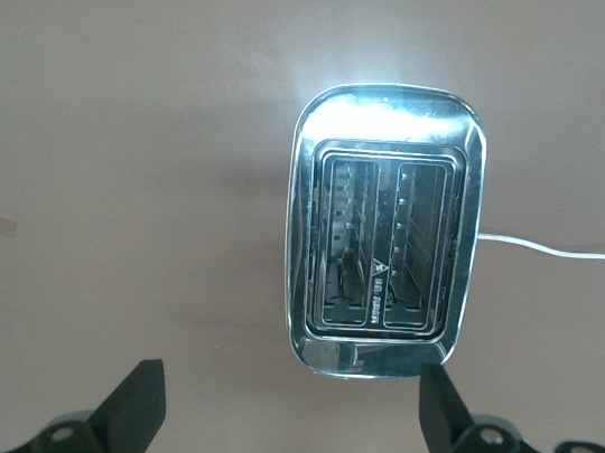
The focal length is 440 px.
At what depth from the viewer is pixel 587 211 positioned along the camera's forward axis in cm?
51.3

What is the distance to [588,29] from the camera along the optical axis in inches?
18.15

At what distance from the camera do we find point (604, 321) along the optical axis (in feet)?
1.798

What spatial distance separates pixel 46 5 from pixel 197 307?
0.390 m

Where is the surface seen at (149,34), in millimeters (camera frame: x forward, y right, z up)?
(488, -171, 217)

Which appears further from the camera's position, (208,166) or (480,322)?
(480,322)

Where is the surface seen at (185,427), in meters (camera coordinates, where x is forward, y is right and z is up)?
(0.616, -0.162, -0.281)

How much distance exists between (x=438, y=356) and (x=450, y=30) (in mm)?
350

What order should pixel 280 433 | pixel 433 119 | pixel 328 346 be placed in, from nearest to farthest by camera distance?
pixel 433 119
pixel 328 346
pixel 280 433

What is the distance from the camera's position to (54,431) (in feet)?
0.406

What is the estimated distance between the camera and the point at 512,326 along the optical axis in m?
0.556

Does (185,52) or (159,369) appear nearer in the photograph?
(159,369)

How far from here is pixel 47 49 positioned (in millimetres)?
498

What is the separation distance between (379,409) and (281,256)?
0.844 feet

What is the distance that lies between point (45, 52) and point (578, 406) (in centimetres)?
81.3

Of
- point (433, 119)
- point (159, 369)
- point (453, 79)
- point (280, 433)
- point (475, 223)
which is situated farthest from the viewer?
point (280, 433)

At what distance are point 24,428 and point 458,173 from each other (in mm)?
671

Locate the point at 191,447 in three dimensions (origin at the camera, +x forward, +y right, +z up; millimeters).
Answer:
(625, -157, -313)

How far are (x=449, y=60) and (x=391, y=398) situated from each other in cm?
44.1

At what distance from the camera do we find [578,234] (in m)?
0.521

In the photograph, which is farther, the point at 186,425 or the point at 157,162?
the point at 186,425

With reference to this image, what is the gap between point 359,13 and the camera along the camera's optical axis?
47.1cm

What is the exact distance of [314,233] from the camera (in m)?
0.349
